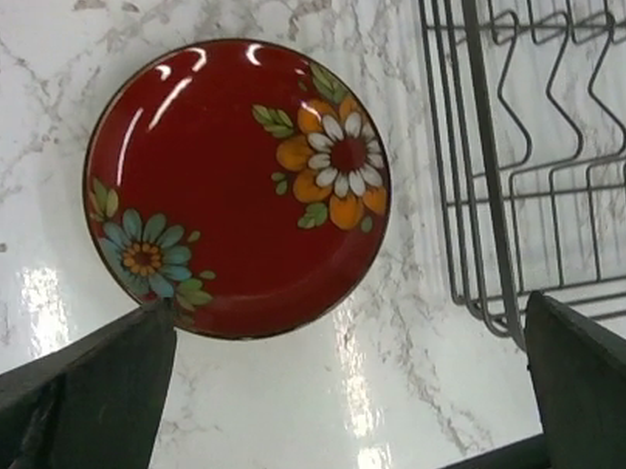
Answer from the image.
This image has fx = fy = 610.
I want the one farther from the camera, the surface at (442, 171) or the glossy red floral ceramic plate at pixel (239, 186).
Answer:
surface at (442, 171)
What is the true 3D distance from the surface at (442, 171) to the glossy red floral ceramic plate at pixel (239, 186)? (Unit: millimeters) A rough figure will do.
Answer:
135
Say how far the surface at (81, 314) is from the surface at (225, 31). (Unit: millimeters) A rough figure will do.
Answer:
178
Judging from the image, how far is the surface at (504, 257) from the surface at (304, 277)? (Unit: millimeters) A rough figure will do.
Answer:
141
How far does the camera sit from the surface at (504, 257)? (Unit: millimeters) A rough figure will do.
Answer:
391
